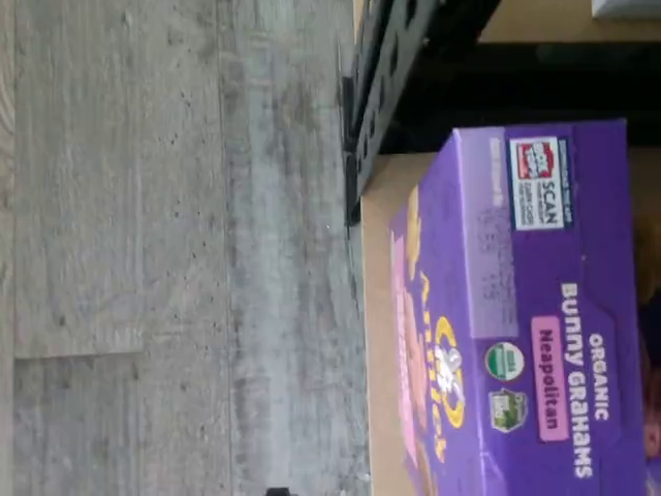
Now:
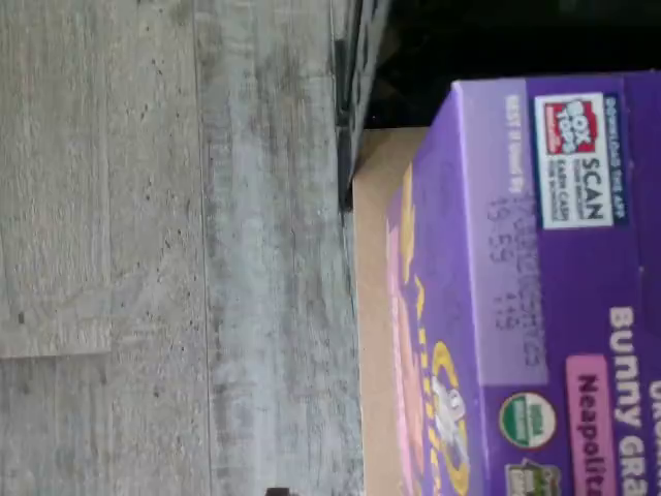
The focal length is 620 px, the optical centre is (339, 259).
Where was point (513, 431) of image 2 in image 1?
[495, 369]
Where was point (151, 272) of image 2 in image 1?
[179, 279]
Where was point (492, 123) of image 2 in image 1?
[480, 157]
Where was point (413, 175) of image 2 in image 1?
[419, 194]
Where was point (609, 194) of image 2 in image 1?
[561, 206]
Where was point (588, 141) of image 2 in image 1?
[546, 169]
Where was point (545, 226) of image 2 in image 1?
[517, 228]
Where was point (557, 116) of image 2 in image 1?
[525, 152]
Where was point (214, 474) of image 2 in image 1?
[234, 460]
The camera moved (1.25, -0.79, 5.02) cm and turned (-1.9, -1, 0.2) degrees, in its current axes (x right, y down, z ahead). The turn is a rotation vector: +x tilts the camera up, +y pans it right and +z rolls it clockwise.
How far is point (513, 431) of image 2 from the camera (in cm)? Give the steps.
Same point in image 1: (495, 369)
Lens distortion: small
Without the rotation = (495, 369) rotated by (1.9, 1, -0.2) degrees = (506, 348)
Parallax in y = 348 - 431 = -83 px
Pixels from centre = 348 - 259 = 89 px
Depth = (focal length * move down - pixels from centre * move ahead) / parallax = (620 * (-0.79) - 89 * 5.02) / (-83) = (-489.8 - 446.78) / (-83) = -936.58 / (-83) = 11.3 cm
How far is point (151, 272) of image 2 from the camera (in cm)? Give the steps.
Same point in image 1: (179, 279)
Lens distortion: small
Without the rotation = (179, 279) rotated by (1.9, 1, -0.2) degrees = (191, 259)
Parallax in x = 191 - 151 = 40 px
Pixels from centre = 191 - 339 = -148 px
Depth = (focal length * move right - pixels from centre * move ahead) / parallax = (620 * 1.25 - (-148) * 5.02) / 40 = (775 - (-742.96)) / 40 = 1517.96 / 40 = 37.9 cm
